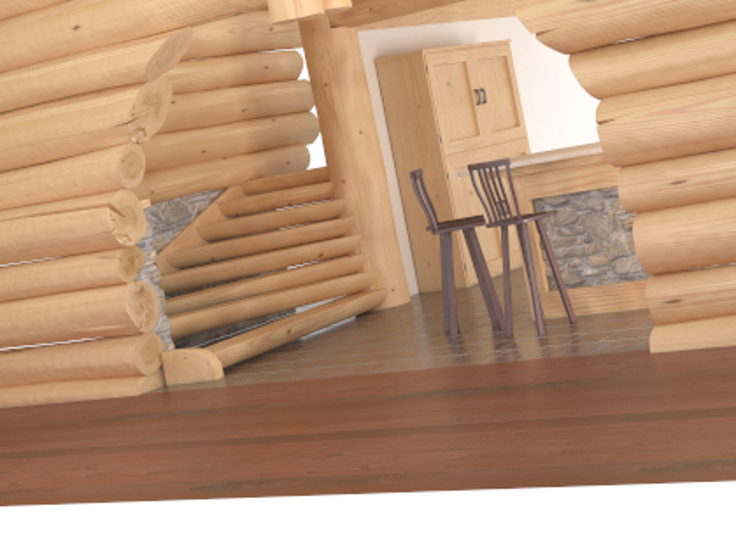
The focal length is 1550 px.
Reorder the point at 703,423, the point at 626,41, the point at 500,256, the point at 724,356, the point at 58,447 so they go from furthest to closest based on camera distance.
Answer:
the point at 500,256, the point at 58,447, the point at 626,41, the point at 724,356, the point at 703,423

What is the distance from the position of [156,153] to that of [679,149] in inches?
251

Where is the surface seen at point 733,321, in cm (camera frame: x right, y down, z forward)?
(224, 28, 957)

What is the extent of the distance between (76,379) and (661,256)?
539cm

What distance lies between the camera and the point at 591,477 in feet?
23.0

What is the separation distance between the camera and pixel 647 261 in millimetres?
9819

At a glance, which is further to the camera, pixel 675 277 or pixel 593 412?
pixel 675 277

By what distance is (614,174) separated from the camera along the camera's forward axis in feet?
38.3

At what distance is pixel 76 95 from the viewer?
12.6 metres

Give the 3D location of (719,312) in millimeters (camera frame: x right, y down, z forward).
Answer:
(2174, 225, 9654)

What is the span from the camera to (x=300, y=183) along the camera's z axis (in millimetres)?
15474

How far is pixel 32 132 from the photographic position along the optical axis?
41.7ft

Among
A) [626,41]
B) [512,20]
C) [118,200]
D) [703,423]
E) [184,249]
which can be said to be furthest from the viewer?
[512,20]

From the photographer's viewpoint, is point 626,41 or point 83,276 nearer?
point 626,41

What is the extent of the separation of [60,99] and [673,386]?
618cm

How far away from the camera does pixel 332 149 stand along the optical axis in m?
15.0

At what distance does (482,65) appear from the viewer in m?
16.3

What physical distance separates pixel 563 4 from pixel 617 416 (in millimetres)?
2898

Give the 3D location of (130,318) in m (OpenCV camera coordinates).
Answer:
(-1.88, 0.33, 12.37)

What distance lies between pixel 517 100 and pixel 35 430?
23.6 feet

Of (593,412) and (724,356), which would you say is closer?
(593,412)

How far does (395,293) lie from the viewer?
15114mm

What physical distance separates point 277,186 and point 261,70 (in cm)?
134
